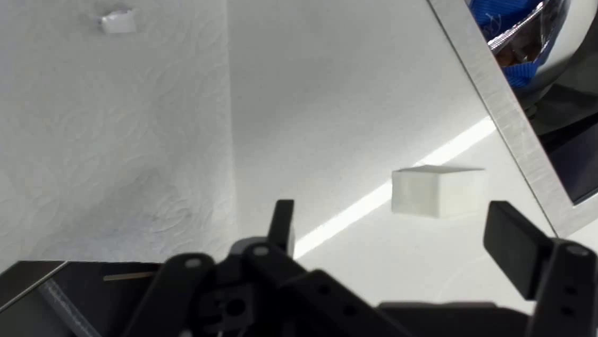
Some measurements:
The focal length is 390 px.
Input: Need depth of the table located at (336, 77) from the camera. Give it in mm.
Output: 229 millimetres
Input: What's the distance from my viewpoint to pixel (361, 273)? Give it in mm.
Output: 256 millimetres
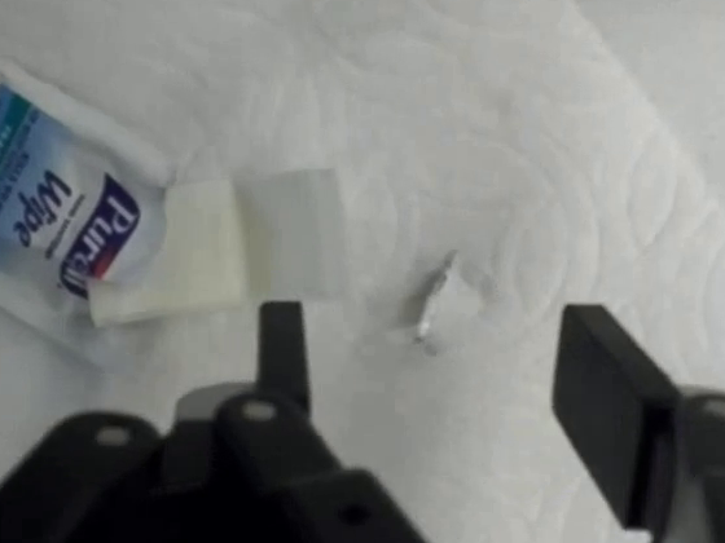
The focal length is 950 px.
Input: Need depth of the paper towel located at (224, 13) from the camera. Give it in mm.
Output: 200 millimetres
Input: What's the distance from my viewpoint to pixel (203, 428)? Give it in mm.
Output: 128 millimetres
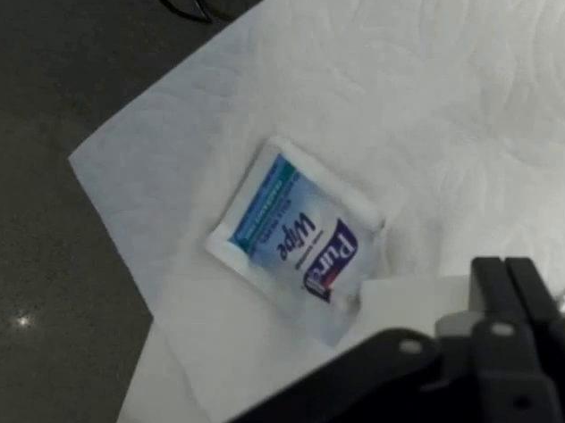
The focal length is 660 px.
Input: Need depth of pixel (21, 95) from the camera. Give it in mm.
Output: 1360 millimetres
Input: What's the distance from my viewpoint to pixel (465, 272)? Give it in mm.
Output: 208 millimetres
